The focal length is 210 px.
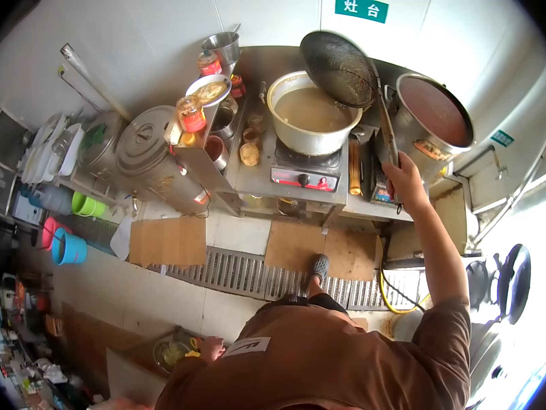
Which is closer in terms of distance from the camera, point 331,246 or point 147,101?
point 147,101

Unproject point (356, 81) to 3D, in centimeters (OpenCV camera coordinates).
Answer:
(23.9, -35.4, 49.3)

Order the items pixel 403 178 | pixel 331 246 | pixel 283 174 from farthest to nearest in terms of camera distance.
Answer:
pixel 331 246 → pixel 283 174 → pixel 403 178

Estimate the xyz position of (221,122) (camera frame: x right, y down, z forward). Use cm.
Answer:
(-22.4, -36.7, 86.5)

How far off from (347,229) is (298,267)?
414mm

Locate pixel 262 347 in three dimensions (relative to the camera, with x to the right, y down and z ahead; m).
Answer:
(-0.014, 0.204, 0.254)

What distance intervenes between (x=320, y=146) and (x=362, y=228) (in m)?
0.82

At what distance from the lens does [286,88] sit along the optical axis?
0.74 meters

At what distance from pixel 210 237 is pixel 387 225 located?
1.26 m

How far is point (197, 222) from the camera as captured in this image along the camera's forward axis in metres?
1.50

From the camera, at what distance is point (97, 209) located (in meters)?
1.62

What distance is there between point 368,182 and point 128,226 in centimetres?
186.4

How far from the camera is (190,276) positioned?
54.52 inches

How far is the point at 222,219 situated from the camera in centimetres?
149.3

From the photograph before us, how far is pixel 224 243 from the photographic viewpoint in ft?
4.74

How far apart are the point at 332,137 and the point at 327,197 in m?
0.30

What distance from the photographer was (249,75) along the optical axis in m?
0.96

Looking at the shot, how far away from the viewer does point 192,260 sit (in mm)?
1413

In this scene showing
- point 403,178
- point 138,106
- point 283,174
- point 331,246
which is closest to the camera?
point 403,178

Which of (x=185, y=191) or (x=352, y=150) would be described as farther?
(x=185, y=191)

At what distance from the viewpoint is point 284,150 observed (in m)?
0.86

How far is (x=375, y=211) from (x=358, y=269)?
526 mm
